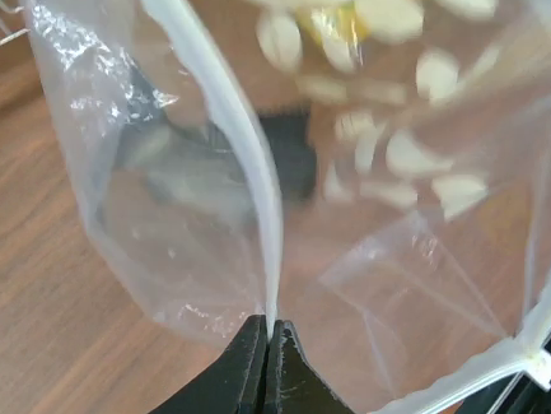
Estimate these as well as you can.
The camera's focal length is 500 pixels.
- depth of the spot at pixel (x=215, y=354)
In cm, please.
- 35.7 cm
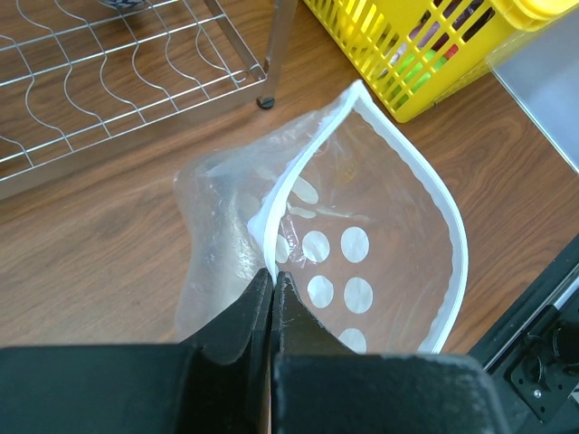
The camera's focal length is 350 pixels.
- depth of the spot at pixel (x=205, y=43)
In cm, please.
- 47.0 cm
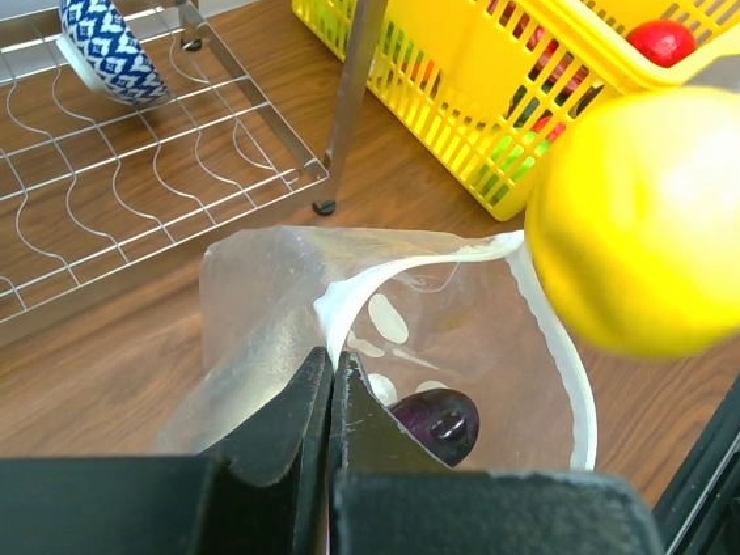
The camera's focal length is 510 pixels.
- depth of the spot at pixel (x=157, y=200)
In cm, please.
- 47.4 cm
